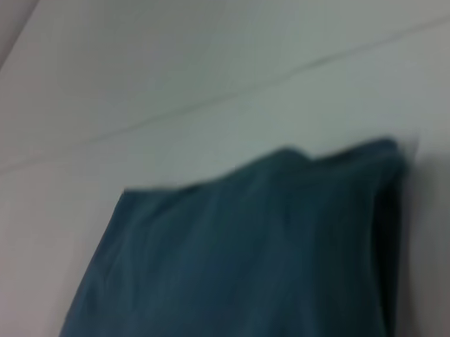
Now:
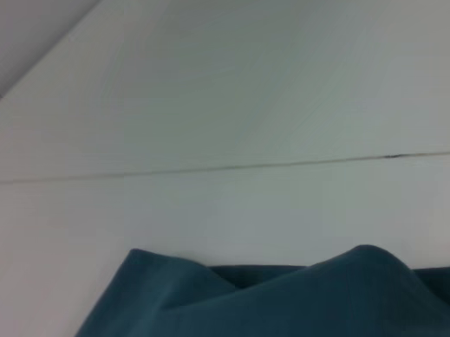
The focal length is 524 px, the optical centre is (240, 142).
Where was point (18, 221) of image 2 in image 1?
[25, 200]
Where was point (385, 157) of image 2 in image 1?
[311, 64]
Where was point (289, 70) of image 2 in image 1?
[225, 4]
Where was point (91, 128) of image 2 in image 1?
[68, 103]
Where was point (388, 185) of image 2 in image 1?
[315, 89]
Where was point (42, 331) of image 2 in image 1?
[64, 282]
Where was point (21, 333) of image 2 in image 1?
[47, 289]
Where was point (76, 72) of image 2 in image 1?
[45, 54]
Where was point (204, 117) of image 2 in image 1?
[160, 68]
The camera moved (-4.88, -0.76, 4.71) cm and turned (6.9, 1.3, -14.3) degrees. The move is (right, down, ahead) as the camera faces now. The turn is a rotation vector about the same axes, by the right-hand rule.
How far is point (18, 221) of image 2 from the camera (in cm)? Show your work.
Same point in image 1: (25, 200)
Lens distortion: small
Without the rotation = (25, 200) rotated by (-6.9, -1.3, 14.3) degrees = (-8, 207)
Disparity in x = -8 − 18 = -26 px
Pixels from centre = -8 − 240 = -248 px
Depth = (focal length × move right − pixels from centre × move ahead) / disparity = (524 × (-4.88) − (-248) × 4.71) / (-26) = (-2557.12 − (-1168.08)) / (-26) = -1389.04 / (-26) = 53.4 cm
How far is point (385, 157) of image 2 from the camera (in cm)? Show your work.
Same point in image 1: (311, 64)
Lens distortion: small
Without the rotation = (311, 64) rotated by (-6.9, -1.3, 14.3) degrees = (308, 145)
Disparity in x = 308 − 385 = -77 px
Pixels from centre = 308 − 240 = 68 px
Depth = (focal length × move right − pixels from centre × move ahead) / disparity = (524 × (-4.88) − 68 × 4.71) / (-77) = (-2557.12 − 320.28) / (-77) = -2877.4 / (-77) = 37.4 cm
